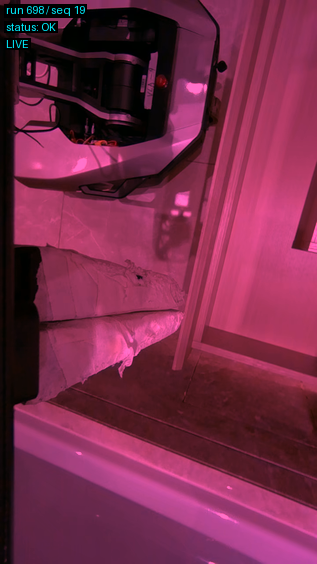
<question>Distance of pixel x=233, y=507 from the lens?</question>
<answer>About 45.9 centimetres.</answer>
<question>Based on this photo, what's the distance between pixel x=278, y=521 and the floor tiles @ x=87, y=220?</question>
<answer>About 103.7 centimetres.</answer>
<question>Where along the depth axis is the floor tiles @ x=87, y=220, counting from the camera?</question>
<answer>About 112.6 centimetres.</answer>
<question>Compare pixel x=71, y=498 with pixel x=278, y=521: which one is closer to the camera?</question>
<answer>Pixel x=278, y=521.</answer>
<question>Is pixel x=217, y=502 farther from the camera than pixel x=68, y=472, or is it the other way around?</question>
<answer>Pixel x=68, y=472.</answer>
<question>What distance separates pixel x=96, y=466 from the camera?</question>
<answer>About 51.6 centimetres.</answer>
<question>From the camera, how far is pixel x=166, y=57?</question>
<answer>About 66.0 centimetres.</answer>
